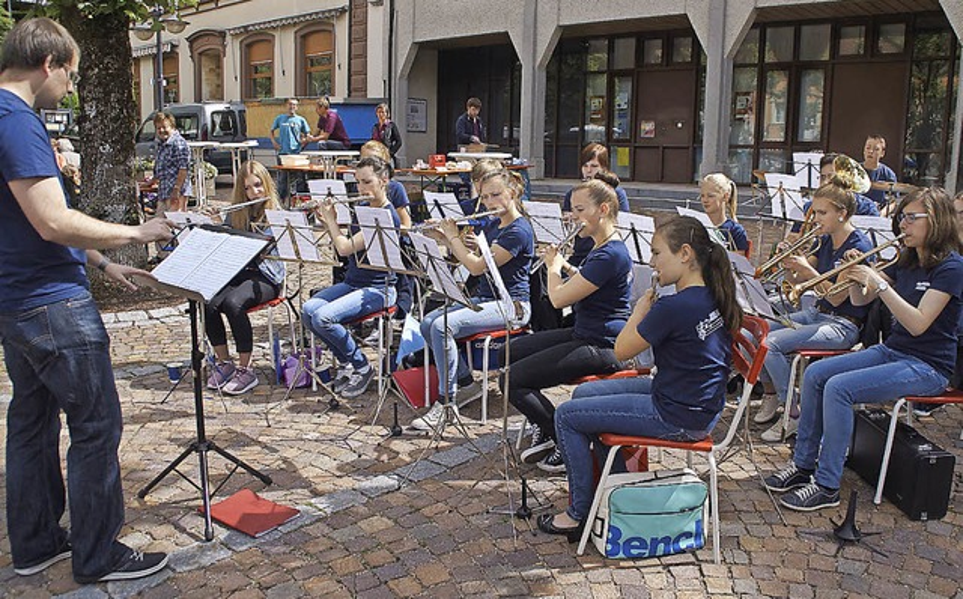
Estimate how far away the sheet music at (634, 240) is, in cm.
552.3
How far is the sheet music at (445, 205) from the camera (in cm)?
757.4
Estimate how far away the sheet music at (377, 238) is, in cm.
512.5
